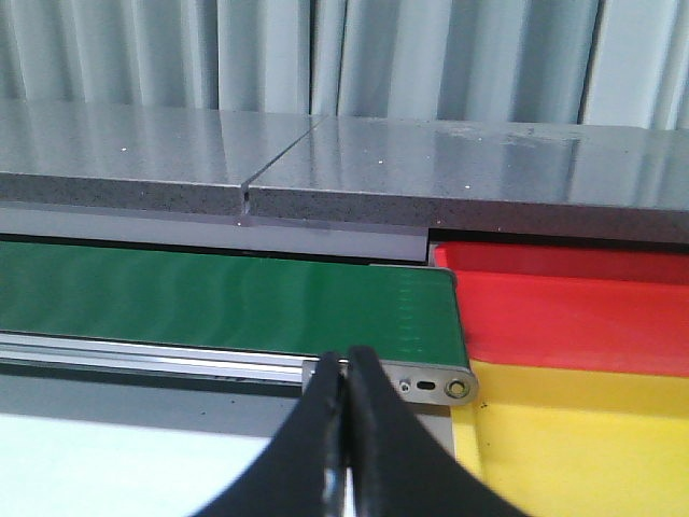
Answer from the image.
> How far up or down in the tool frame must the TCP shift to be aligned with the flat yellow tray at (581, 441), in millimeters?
Down by 188 millimeters.
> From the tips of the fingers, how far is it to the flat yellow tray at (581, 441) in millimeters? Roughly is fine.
About 323 millimeters.
